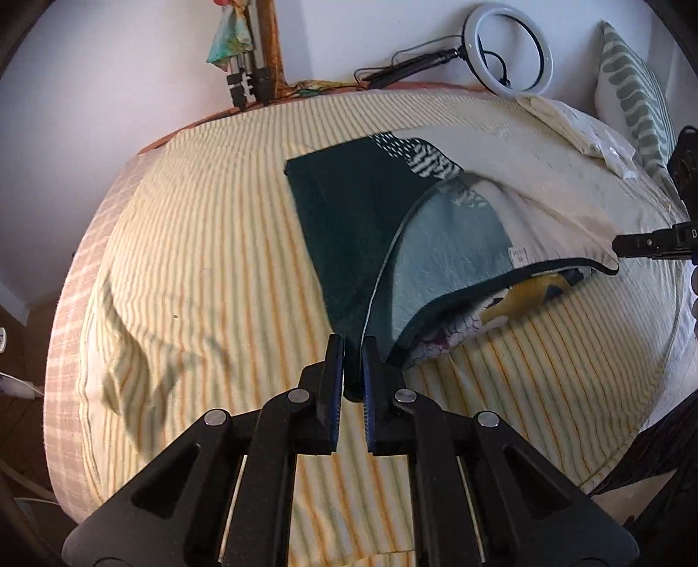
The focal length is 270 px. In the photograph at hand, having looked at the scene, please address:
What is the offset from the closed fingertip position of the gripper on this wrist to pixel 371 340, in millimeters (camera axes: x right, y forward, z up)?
(10, -21, 7)

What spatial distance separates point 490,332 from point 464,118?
31.5cm

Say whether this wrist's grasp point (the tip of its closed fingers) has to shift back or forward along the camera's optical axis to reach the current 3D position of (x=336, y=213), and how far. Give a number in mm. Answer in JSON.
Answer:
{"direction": "forward", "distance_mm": 44}

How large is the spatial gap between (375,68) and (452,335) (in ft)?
1.73

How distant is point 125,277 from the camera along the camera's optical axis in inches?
7.31

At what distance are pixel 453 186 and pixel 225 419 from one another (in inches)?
7.21

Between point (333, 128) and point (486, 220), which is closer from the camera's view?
point (486, 220)

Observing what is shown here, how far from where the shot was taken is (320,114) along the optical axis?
0.32m

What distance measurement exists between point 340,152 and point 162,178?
247 millimetres

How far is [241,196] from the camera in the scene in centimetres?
22.7

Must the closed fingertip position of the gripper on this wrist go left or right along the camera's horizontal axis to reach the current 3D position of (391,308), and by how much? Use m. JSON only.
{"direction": "right", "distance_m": 0.020}

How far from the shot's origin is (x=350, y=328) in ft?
0.42

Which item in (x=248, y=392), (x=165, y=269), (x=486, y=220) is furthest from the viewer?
(x=165, y=269)

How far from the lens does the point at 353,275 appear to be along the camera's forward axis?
14.5 centimetres

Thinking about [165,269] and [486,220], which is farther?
[165,269]

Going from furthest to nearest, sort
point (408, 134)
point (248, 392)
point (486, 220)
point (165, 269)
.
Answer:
point (408, 134)
point (165, 269)
point (486, 220)
point (248, 392)

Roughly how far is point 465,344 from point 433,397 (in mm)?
37

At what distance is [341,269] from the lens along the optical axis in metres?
0.15

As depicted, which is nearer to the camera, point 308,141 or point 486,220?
point 486,220

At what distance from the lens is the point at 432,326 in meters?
0.13

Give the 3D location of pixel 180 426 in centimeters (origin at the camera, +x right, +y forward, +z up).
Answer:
(-10.0, 11.7, -9.0)

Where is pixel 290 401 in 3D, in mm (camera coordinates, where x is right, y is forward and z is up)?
(-17, 72, -37)

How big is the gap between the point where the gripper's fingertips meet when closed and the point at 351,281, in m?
0.03

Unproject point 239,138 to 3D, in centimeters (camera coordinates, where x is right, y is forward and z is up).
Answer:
(-14.5, 30.1, 17.9)

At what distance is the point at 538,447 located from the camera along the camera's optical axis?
9.9 centimetres

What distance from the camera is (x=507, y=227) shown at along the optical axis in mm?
151

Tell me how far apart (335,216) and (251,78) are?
376 mm
